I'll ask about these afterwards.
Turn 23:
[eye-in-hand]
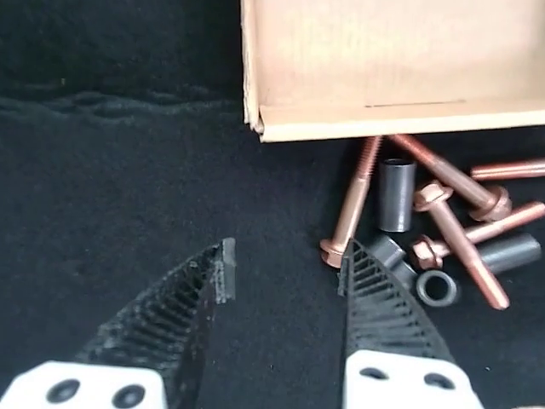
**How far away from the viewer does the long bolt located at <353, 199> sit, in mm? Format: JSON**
{"estimate_mm": 182}

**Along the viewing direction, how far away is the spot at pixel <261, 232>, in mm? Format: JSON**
{"estimate_mm": 190}

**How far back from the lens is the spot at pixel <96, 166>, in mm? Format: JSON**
{"estimate_mm": 185}

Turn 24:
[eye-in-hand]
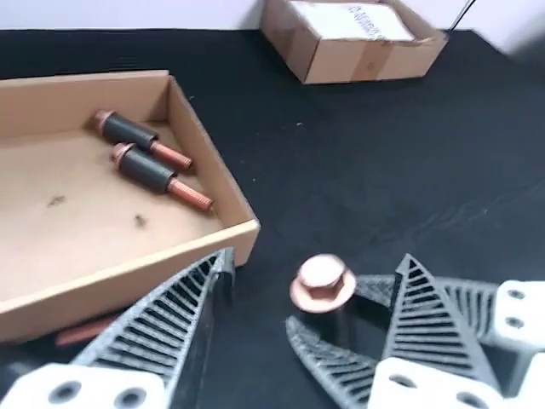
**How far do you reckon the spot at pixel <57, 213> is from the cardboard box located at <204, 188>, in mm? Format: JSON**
{"estimate_mm": 94}

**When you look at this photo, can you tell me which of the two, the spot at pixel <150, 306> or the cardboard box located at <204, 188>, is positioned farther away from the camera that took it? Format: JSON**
{"estimate": "cardboard box located at <204, 188>"}

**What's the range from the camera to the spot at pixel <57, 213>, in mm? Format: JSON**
{"estimate_mm": 243}

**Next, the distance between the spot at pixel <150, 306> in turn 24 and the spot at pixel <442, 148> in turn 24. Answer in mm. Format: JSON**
{"estimate_mm": 339}

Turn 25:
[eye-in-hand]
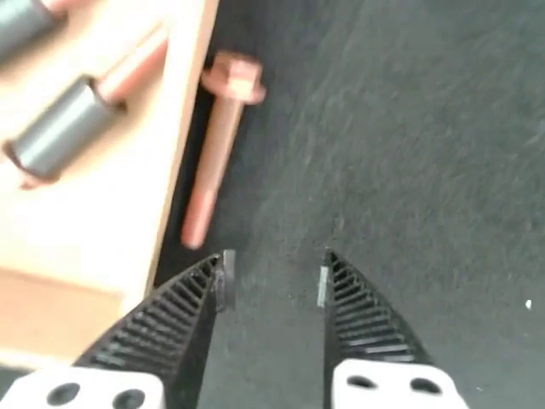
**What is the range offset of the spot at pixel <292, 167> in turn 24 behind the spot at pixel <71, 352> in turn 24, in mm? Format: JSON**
{"estimate_mm": 114}

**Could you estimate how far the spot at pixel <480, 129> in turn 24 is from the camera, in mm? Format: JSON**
{"estimate_mm": 391}

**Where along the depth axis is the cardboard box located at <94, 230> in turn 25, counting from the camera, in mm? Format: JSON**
{"estimate_mm": 158}

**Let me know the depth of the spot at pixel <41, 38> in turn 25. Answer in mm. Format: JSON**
{"estimate_mm": 122}

